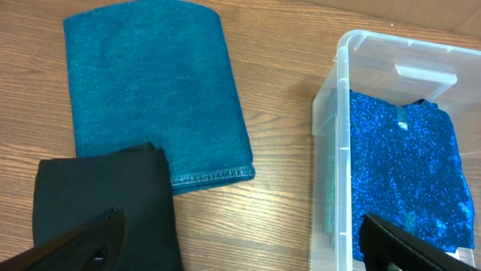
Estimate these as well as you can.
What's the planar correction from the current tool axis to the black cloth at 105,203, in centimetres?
left: 15 cm / down: 11 cm
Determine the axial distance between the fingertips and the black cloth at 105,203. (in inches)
~5 in
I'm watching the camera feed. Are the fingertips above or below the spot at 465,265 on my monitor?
above
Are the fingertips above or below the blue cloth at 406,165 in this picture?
below
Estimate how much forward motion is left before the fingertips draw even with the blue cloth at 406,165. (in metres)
~0.21 m
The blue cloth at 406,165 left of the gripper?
no
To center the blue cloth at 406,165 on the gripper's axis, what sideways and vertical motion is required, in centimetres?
right: 23 cm / down: 11 cm
